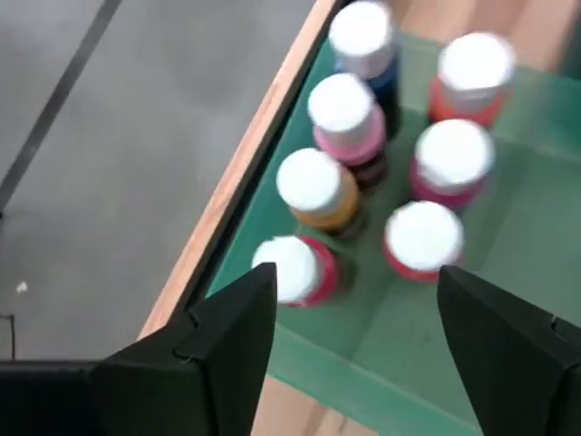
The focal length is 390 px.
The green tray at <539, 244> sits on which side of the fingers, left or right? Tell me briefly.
Right, no doubt.
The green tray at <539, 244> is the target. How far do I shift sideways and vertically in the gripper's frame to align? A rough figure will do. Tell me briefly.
Move the gripper 12 cm right and 4 cm down.
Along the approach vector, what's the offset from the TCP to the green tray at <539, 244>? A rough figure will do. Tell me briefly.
12 cm forward.
